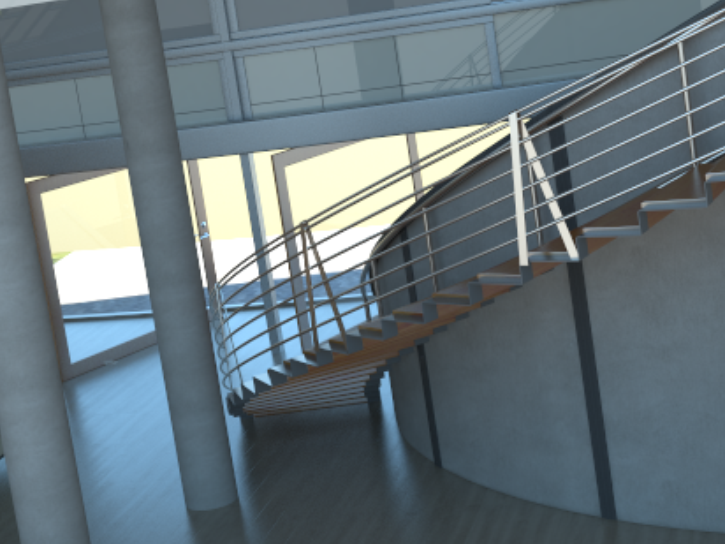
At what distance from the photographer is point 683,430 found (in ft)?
30.8

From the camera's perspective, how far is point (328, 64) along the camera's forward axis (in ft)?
46.9

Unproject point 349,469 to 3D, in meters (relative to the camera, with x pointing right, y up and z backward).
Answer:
(-0.10, -1.43, -11.52)

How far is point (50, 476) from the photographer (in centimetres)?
873

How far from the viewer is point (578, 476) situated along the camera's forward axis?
9976 millimetres

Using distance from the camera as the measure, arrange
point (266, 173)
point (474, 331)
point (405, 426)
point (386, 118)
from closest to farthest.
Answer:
point (474, 331) < point (405, 426) < point (386, 118) < point (266, 173)

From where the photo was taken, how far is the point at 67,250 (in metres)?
15.2

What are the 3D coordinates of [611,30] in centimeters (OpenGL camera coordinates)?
(222, 215, -1380)

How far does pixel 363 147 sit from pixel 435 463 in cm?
467

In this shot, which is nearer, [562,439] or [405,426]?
[562,439]

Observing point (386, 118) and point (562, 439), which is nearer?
point (562, 439)

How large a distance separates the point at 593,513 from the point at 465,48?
540 cm

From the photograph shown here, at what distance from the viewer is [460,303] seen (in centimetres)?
853

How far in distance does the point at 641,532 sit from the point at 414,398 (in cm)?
236

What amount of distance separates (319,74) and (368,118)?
695mm

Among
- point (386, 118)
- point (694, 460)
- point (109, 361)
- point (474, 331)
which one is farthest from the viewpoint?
point (109, 361)

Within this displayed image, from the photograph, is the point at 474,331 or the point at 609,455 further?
the point at 474,331

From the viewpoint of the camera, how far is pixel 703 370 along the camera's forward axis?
921 centimetres

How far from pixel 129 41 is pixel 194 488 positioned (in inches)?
125

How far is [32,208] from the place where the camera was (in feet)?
48.7

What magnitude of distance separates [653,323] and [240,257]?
1100cm

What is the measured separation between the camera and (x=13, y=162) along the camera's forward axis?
27.7ft

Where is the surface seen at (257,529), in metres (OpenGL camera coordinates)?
(-0.70, -1.71, -10.63)
